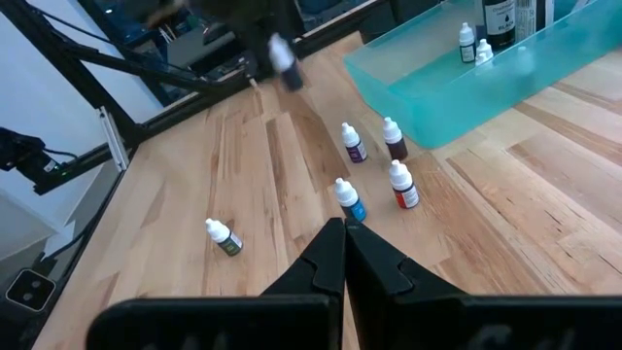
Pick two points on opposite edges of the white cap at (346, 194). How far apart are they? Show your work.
Real size ≈ 2.6 cm
Edge pixels: (338, 178), (351, 205)
Size in pixels = √((351 - 338)² + (205 - 178)²) = 30 px
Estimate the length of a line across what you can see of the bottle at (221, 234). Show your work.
Real size ≈ 4.9 cm
Edge pixels: (206, 219), (239, 252)
Size in pixels = √((239 - 206)² + (252 - 219)²) = 47 px
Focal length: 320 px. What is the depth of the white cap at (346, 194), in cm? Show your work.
Distance from the camera = focal length · real size / size in pixels = 320 · 2.6 / 30 = 27.7 cm
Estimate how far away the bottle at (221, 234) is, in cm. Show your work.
Distance from the camera = focal length · real size / size in pixels = 320 · 4.9 / 47 = 33.4 cm
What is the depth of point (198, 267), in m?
0.337
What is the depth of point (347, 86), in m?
0.513
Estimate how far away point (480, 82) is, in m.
0.288
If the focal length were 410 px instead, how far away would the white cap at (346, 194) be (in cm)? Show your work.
Distance from the camera = focal length · real size / size in pixels = 410 · 2.6 / 30 = 35.5 cm
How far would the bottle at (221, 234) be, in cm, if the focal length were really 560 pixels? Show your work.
Distance from the camera = focal length · real size / size in pixels = 560 · 4.9 / 47 = 58.4 cm
